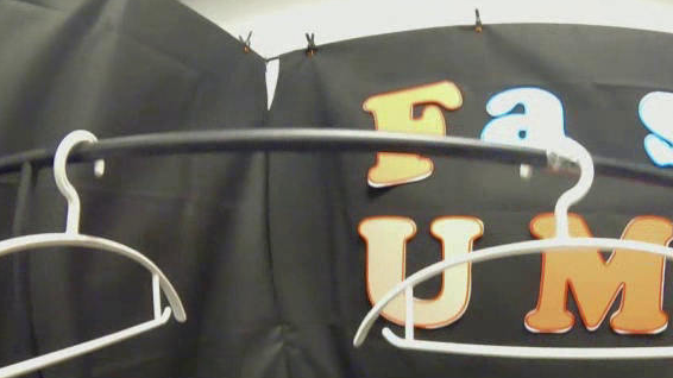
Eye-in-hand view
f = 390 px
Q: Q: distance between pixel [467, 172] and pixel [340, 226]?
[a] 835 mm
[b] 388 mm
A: b
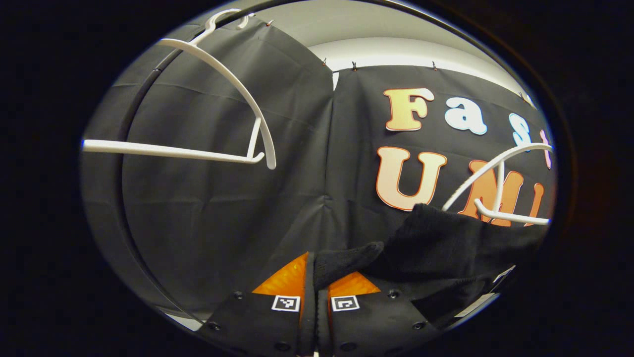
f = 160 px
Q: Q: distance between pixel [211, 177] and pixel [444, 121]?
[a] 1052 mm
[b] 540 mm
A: a
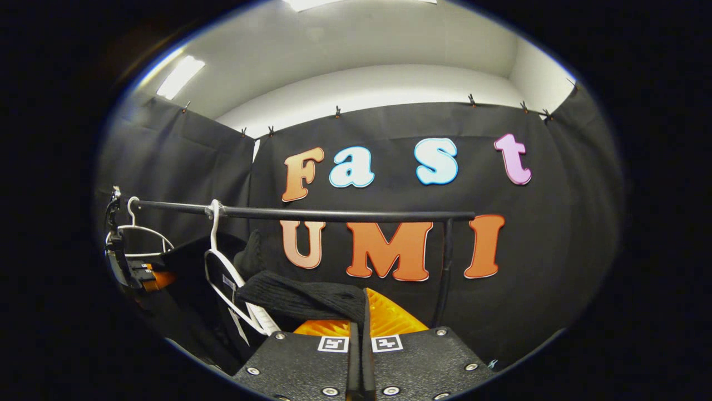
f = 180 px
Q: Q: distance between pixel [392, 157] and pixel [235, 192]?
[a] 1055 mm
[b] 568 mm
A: a
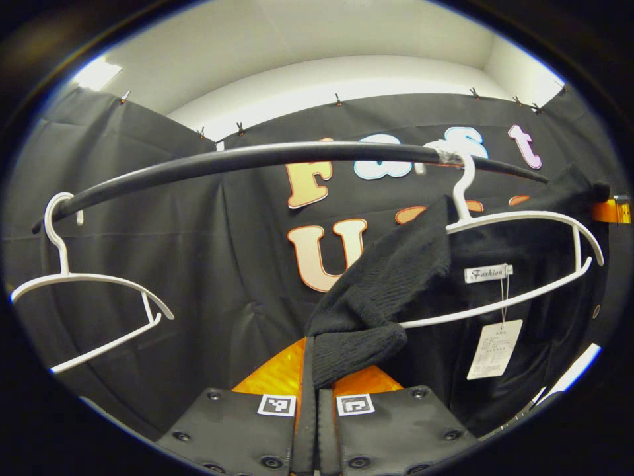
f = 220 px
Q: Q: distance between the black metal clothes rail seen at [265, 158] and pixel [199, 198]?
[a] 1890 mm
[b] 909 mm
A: b
